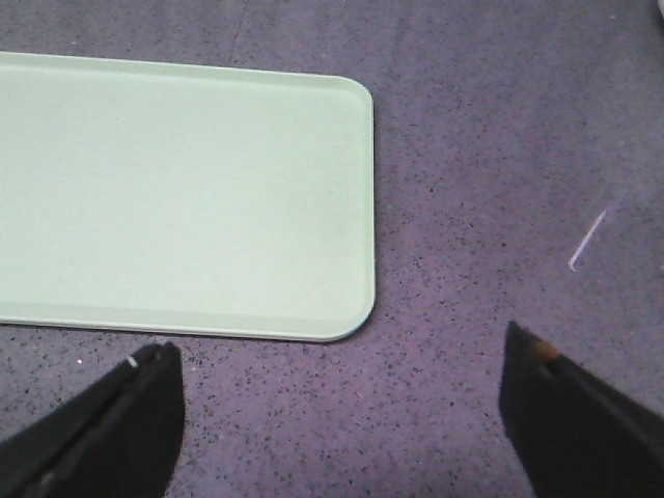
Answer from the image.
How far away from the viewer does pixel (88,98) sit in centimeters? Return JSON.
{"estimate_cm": 43.4}

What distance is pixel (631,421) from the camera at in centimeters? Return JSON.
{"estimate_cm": 7.7}

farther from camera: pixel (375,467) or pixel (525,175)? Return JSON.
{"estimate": "pixel (525,175)"}

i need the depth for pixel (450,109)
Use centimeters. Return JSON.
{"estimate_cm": 46.2}

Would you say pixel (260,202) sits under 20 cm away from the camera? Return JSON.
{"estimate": false}

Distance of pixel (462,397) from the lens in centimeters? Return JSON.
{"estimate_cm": 30.3}

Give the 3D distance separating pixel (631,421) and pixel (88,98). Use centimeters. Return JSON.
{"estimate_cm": 45.8}

